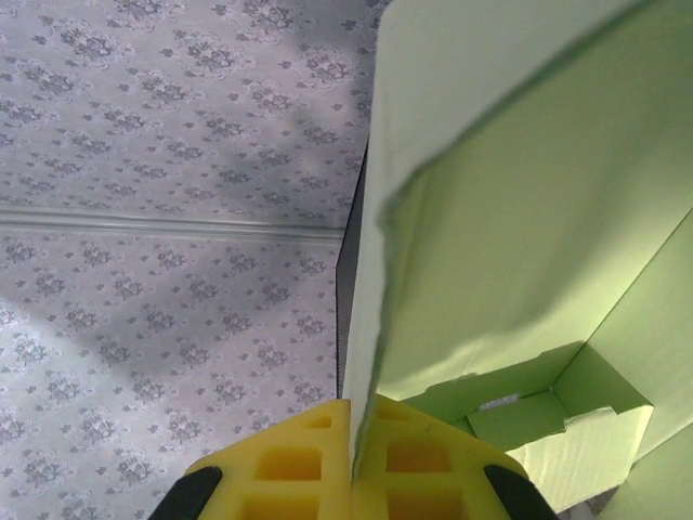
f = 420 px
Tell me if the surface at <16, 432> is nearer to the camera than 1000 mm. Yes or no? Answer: Yes
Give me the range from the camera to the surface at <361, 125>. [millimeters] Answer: 568 mm
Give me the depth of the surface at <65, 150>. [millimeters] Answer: 615 mm
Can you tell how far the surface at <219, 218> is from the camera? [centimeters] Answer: 79.8 cm
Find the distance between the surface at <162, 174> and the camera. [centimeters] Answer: 67.3 cm
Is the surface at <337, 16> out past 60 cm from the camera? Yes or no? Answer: No
